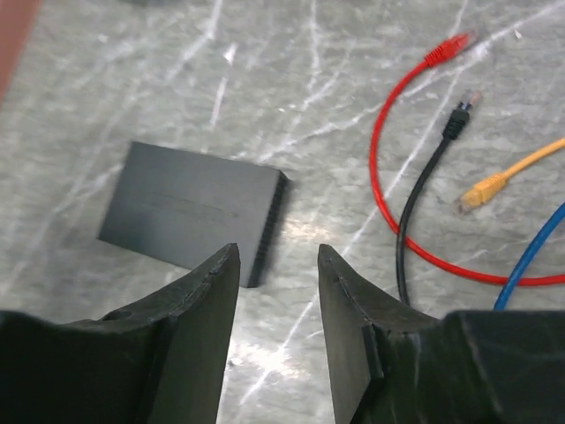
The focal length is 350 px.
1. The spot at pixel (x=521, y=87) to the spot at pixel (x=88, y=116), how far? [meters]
0.430
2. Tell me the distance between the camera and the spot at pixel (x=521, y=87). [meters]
0.274
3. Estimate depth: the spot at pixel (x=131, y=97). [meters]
0.380
